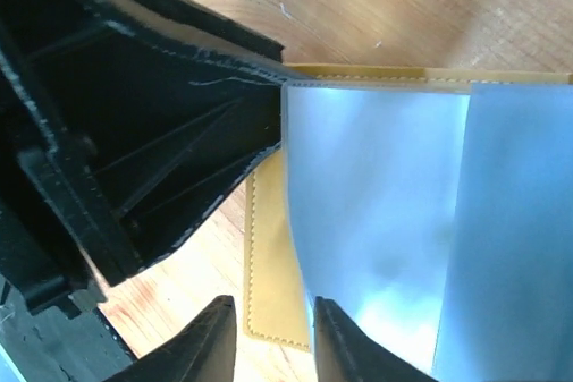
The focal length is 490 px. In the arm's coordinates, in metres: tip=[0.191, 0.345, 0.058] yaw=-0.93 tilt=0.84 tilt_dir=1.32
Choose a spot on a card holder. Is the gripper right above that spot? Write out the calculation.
Card holder: at (567, 146)
Going straight down, the gripper lands at: (308, 282)
Offset right in the image ≈ 0.074 m
Offset up in the image ≈ 0.048 m
Image right, in the arm's axes = (cos(yaw), sin(yaw)) = (cos(-0.93), sin(-0.93)) = (0.598, -0.802)
Image up, in the arm's axes = (-sin(yaw), cos(yaw)) = (0.802, 0.598)
Move = offset right × image right + offset up × image up = 0.074 × (0.598, -0.802) + 0.048 × (0.802, 0.598) = (0.083, -0.031) m
Goal = tip + move = (0.191, 0.345) + (0.083, -0.031) = (0.274, 0.314) m
Distance to move = √(0.083² + (-0.031)²) = 0.089 m
Lined up (within 0.02 m)? 0.089 ≥ 0.02, so no
